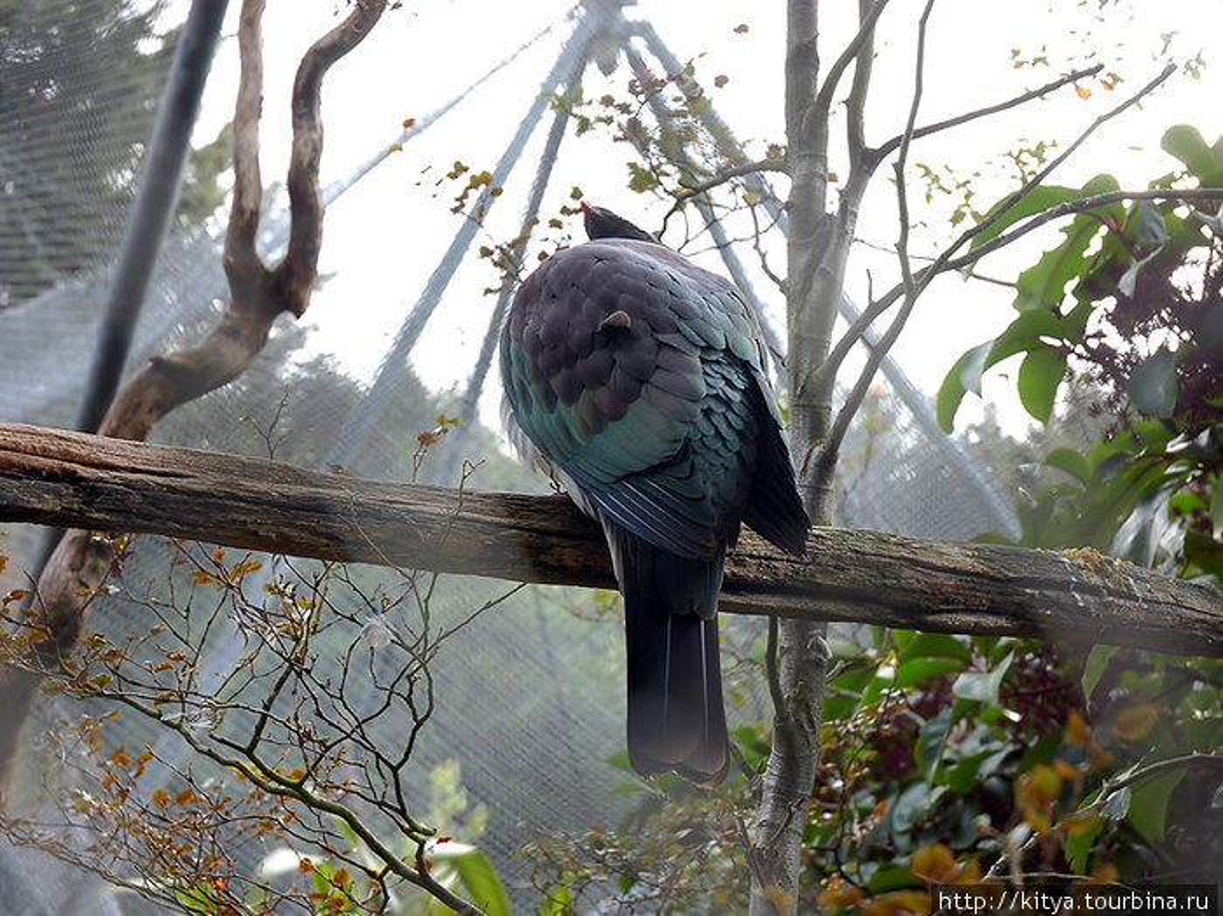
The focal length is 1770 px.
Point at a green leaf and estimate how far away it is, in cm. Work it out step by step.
Position in the image: (1068, 252)
Edges: (1024, 310), (1117, 184)
Span in the image = sqrt((1117 - 1024)^2 + (310 - 184)^2) = 157 px
Actual span ≈ 12.8 cm
Distance from the camera = focal length * actual span / span in the image = 1770 * 12.8 / 157 = 144.3 cm
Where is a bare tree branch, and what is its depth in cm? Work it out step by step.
Position in the image: (974, 233)
Edges: (820, 369), (1173, 65)
Span in the image = sqrt((1173 - 820)^2 + (369 - 65)^2) = 466 px
Actual span ≈ 31.0 cm
Distance from the camera = focal length * actual span / span in the image = 1770 * 31.0 / 466 = 117.7 cm
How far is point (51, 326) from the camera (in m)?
1.64
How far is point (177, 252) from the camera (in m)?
1.67
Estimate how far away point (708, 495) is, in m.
1.16
